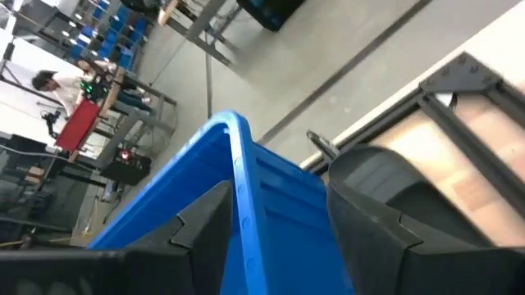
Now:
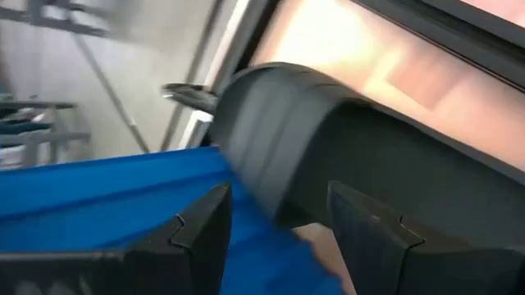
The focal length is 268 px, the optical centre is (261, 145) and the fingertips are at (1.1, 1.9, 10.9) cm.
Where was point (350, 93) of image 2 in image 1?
[429, 181]
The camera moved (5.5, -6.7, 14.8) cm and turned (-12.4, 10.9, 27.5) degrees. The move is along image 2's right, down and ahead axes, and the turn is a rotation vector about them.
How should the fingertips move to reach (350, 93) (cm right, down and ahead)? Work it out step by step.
In image 1: (429, 181)
Lens distortion: small
With the camera's turn undone = (429, 181) rotated by (12.4, -10.9, -27.5) degrees = (354, 60)
Shift in y = 60 − 93 = -33 px
Pixels from centre = 60 − 145 = -85 px
Depth = (focal length × move down − pixels from centre × move ahead) ÷ shift = (268 × (-6.7) − (-85) × 14.8) ÷ (-33) = (-1795.6 − (-1258)) ÷ (-33) = -537.6 ÷ (-33) = 16.3 cm
Right of the camera = (x − centre x) × depth ÷ focal length = (350 − 261) × 16.3 ÷ 268 = 5.4 cm
Down from the camera = (y − centre y) × depth ÷ focal length = (93 − 145) × 16.3 ÷ 268 = -3.2 cm
From the fingertips = (right, down, depth) − fingertips = (5.4, -3.2, 16.3) − (1.1, 1.9, 10.9) = (4.3, -5.1, 5.4) cm
Between the fingers? no
